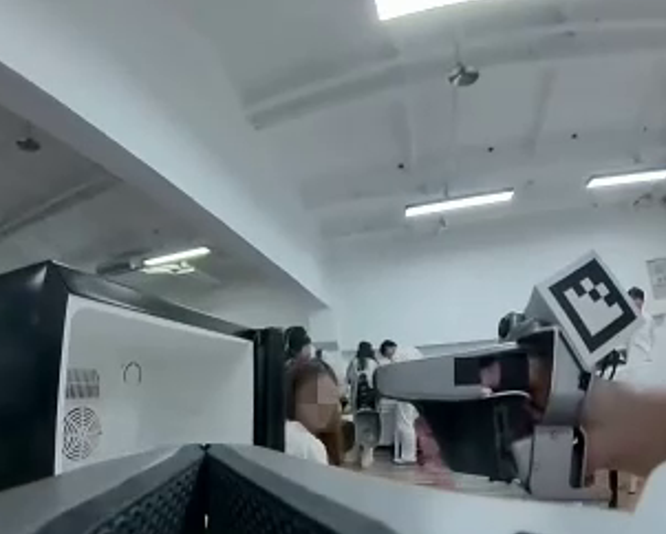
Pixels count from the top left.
Hey, which is nearer the camera, the spot at pixel [20, 140] or the spot at pixel [378, 69]? Answer in a sentence. -> In this photo, of the spot at pixel [20, 140] and the spot at pixel [378, 69], the one closer to the camera is the spot at pixel [20, 140].
Depth reading at the spot at pixel [336, 20]? Round it. Answer in a sentence. -> The camera sees the spot at pixel [336, 20] at a depth of 230 cm.
Please estimate how far the spot at pixel [20, 140] lies from the spot at pixel [331, 135]. Round it. Answer in a sentence. -> The vector from the spot at pixel [20, 140] to the spot at pixel [331, 135] has a length of 287 cm.
Which of the spot at pixel [331, 135] and the spot at pixel [234, 173] is at the front, depth-wise? Answer in a sentence. -> Comparing the spot at pixel [331, 135] with the spot at pixel [234, 173], the nearer to the camera is the spot at pixel [234, 173].
Please determine how far apart the spot at pixel [234, 173] and the spot at pixel [378, 69] are. Round it. Answer in a sentence. -> The spot at pixel [234, 173] and the spot at pixel [378, 69] sit about 149 cm from each other.
